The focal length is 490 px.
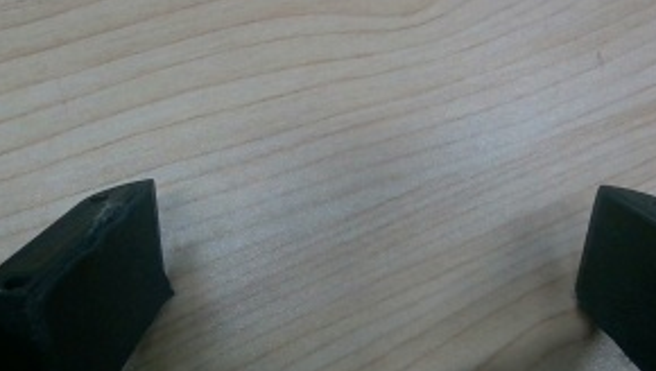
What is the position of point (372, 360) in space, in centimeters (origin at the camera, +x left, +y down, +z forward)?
(-0.8, 3.4, 9.4)

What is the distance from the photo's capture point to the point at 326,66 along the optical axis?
12.6 centimetres

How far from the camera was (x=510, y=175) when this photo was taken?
0.112 meters

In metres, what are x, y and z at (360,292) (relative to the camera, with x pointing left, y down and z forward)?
(-0.007, 0.022, 0.100)

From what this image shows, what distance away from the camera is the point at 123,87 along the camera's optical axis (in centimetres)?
12.3

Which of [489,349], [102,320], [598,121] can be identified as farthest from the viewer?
[598,121]

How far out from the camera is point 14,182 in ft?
0.364

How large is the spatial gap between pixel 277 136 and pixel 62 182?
50 millimetres

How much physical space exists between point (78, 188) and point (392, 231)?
0.233ft

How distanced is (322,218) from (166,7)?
76mm

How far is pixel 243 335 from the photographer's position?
96mm

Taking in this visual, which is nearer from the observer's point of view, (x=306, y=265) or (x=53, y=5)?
(x=306, y=265)

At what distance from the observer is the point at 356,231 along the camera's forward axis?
106 millimetres

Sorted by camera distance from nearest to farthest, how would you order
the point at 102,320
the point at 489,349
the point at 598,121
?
1. the point at 102,320
2. the point at 489,349
3. the point at 598,121

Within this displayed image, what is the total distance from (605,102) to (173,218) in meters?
0.107

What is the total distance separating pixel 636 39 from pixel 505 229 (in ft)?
0.229

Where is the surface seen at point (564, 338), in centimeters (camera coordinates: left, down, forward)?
(-4.6, 3.0, 9.6)

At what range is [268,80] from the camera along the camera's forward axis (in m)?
0.124

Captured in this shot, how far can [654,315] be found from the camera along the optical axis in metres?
0.072

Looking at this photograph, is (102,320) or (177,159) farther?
(177,159)

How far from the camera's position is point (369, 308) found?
0.322 ft

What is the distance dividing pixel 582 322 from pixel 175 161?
9.3 cm
